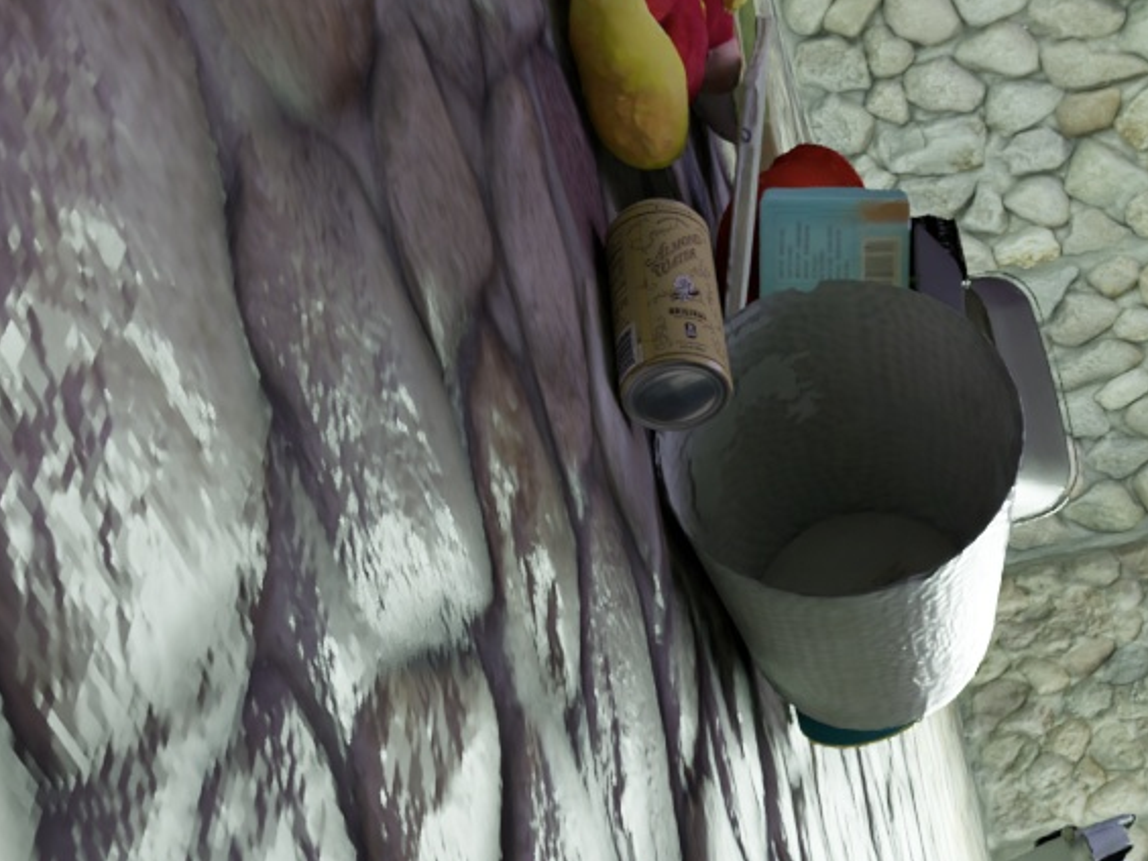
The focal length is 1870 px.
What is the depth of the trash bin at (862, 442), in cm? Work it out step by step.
Edge pixels: (839, 281), (842, 730)
Real span: about 17.8 cm
Apparent span = sqrt((842 - 839)^2 + (730 - 281)^2) = 449 px
Distance = focal length * real span / apparent span = 1870 * 17.8 / 449 = 74.1 cm
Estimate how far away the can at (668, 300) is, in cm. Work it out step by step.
Edge pixels: (655, 198), (679, 430)
Real span: about 8.2 cm
Apparent span = sqrt((679 - 655)^2 + (430 - 198)^2) = 233 px
Distance = focal length * real span / apparent span = 1870 * 8.2 / 233 = 65.8 cm
